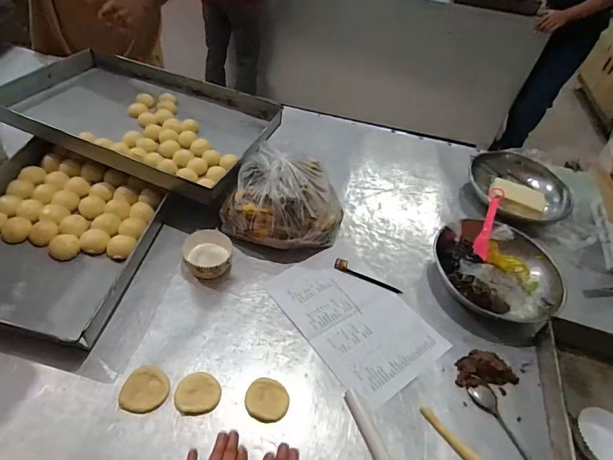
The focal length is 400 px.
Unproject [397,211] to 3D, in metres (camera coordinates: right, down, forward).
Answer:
(0.211, -0.043, 0.962)

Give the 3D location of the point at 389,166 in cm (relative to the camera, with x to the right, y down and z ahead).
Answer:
(21.7, -16.7, 107.5)

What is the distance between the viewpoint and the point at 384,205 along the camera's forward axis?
0.969 metres

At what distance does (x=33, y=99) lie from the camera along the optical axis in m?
0.948

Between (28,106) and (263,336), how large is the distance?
2.628 feet

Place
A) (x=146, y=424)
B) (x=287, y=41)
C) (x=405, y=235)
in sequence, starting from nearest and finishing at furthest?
(x=146, y=424) < (x=405, y=235) < (x=287, y=41)

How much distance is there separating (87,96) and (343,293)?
86.0 centimetres

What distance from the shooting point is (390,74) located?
2.417m

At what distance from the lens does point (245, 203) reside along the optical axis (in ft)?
2.579

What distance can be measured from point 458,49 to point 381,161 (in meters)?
1.541

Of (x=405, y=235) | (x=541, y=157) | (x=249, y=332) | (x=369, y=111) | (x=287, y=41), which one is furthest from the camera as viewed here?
(x=369, y=111)

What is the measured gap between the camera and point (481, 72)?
2.255m

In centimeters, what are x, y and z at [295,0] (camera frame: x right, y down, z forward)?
(-6.2, -119.6, 210.9)

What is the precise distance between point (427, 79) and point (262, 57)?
959 mm

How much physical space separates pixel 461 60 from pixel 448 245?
181.7 cm

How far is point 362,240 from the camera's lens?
87.9 cm

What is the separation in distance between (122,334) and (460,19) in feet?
7.430

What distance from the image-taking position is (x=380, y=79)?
2448 mm

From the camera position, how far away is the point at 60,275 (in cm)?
71.6

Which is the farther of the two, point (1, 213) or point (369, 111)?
point (369, 111)

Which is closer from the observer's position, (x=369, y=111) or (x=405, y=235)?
(x=405, y=235)

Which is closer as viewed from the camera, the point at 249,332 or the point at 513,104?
the point at 249,332

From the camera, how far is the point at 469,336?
74.2 centimetres
